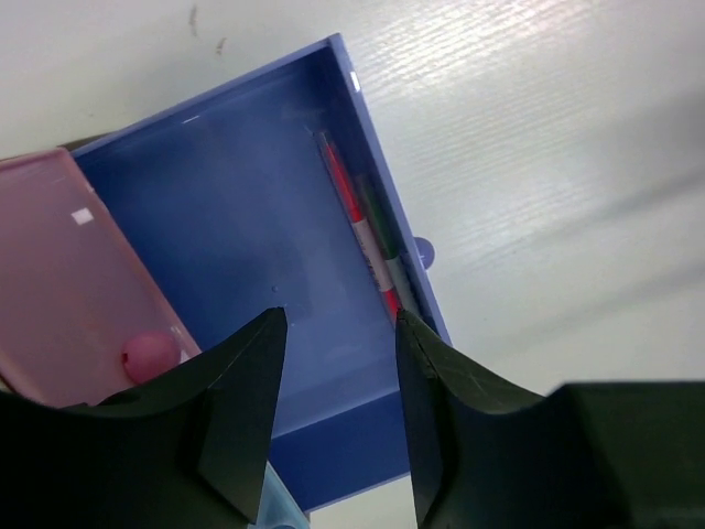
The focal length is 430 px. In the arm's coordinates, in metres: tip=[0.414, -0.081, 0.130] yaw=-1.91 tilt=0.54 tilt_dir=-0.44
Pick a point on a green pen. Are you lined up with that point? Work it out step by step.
Green pen: at (376, 217)
Going straight down, the gripper lands at: (332, 232)
Offset right in the image ≈ 0.025 m
Offset up in the image ≈ 0.009 m
Image right, in the arm's axes = (cos(yaw), sin(yaw)) = (cos(-1.91), sin(-1.91)) = (-0.333, -0.943)
Image up, in the arm's axes = (-sin(yaw), cos(yaw)) = (0.943, -0.333)
Move = offset right · image right + offset up · image up = 0.025 · (-0.333, -0.943) + 0.009 · (0.943, -0.333) = (0.000, -0.027) m
New position = tip + move = (0.414, -0.081) + (0.000, -0.027) = (0.414, -0.108) m
Distance to move = √(0.000² + (-0.027)²) = 0.027 m
Lined up (within 0.02 m)? 0.027 ≥ 0.02, so no
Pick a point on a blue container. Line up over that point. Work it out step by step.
Blue container: at (216, 186)
Going straight down, the gripper lands at: (332, 232)
Offset right in the image ≈ -0.065 m
Offset up in the image ≈ 0.029 m
Image right, in the arm's axes = (cos(yaw), sin(yaw)) = (cos(-1.91), sin(-1.91)) = (-0.333, -0.943)
Image up, in the arm's axes = (-sin(yaw), cos(yaw)) = (0.943, -0.333)
Move = offset right · image right + offset up · image up = -0.065 · (-0.333, -0.943) + 0.029 · (0.943, -0.333) = (0.049, 0.052) m
New position = tip + move = (0.414, -0.081) + (0.049, 0.052) = (0.463, -0.029) m
Distance to move = √(0.049² + 0.052²) = 0.071 m
Already lined up (within 0.02 m)? 0.071 ≥ 0.02, so no
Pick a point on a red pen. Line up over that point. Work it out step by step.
Red pen: at (334, 162)
Going straight down, the gripper lands at: (332, 232)
Offset right in the image ≈ 0.002 m
Offset up in the image ≈ 0.041 m
Image right, in the arm's axes = (cos(yaw), sin(yaw)) = (cos(-1.91), sin(-1.91)) = (-0.333, -0.943)
Image up, in the arm's axes = (-sin(yaw), cos(yaw)) = (0.943, -0.333)
Move = offset right · image right + offset up · image up = 0.002 · (-0.333, -0.943) + 0.041 · (0.943, -0.333) = (0.038, -0.016) m
New position = tip + move = (0.414, -0.081) + (0.038, -0.016) = (0.452, -0.097) m
Distance to move = √(0.038² + (-0.016)²) = 0.041 m
Already lined up (within 0.02 m)? 0.041 ≥ 0.02, so no
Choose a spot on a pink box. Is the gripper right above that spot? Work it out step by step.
Pink box: at (79, 294)
Going straight down, the gripper lands at: (332, 232)
Offset right in the image ≈ -0.082 m
Offset up in the image ≈ 0.013 m (measured in the arm's xy plane; from this camera angle, the point appears below the landing spot)
Image right, in the arm's axes = (cos(yaw), sin(yaw)) = (cos(-1.91), sin(-1.91)) = (-0.333, -0.943)
Image up, in the arm's axes = (-sin(yaw), cos(yaw)) = (0.943, -0.333)
Move = offset right · image right + offset up · image up = -0.082 · (-0.333, -0.943) + 0.013 · (0.943, -0.333) = (0.040, 0.073) m
New position = tip + move = (0.414, -0.081) + (0.040, 0.073) = (0.454, -0.008) m
Distance to move = √(0.040² + 0.073²) = 0.083 m
Lined up (within 0.02 m)? 0.083 ≥ 0.02, so no
